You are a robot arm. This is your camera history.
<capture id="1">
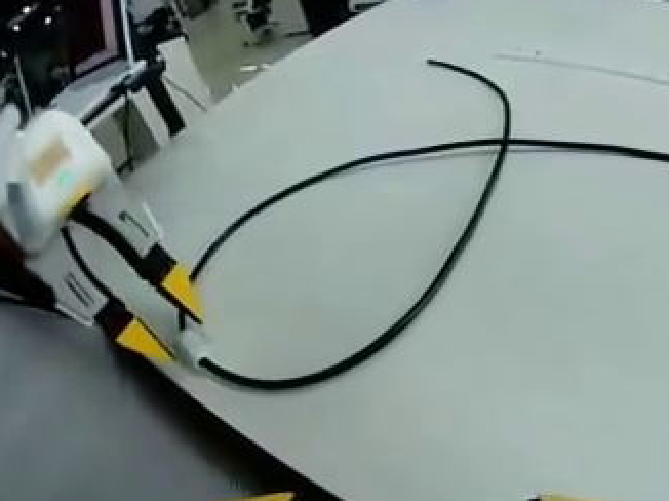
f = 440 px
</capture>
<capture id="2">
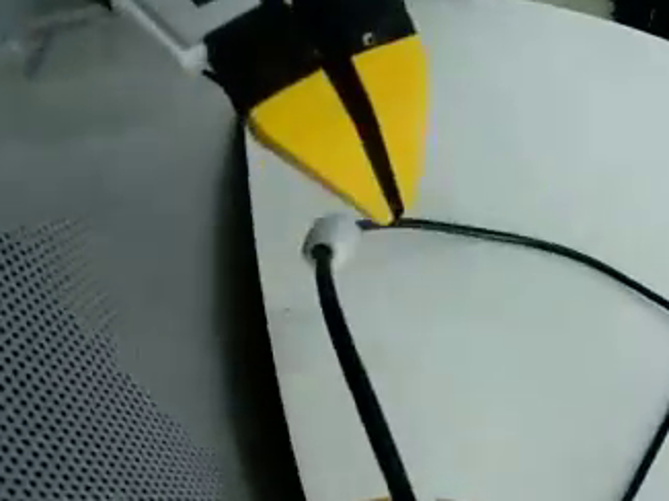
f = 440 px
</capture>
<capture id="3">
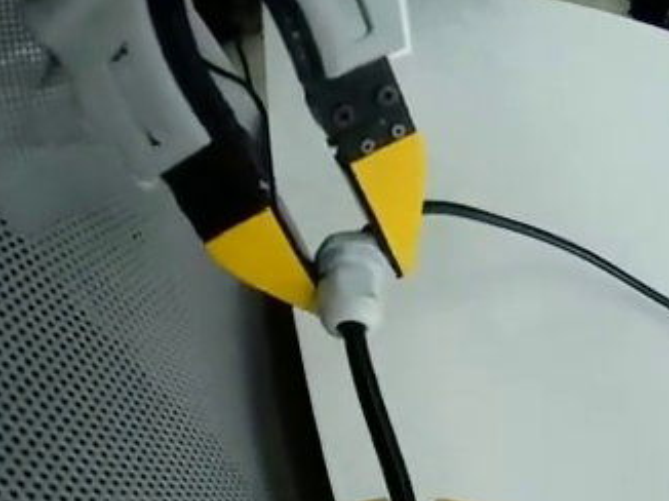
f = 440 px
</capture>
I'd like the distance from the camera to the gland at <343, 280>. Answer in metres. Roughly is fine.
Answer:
0.12
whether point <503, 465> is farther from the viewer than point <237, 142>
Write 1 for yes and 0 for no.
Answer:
1
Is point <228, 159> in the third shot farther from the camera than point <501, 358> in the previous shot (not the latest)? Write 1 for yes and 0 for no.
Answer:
0
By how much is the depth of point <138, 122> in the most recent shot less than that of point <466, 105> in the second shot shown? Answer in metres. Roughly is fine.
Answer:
0.27
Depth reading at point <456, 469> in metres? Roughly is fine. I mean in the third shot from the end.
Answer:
0.20
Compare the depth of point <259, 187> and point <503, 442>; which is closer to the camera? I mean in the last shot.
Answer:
point <259, 187>
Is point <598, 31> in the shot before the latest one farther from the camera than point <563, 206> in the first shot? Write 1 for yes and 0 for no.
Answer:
1
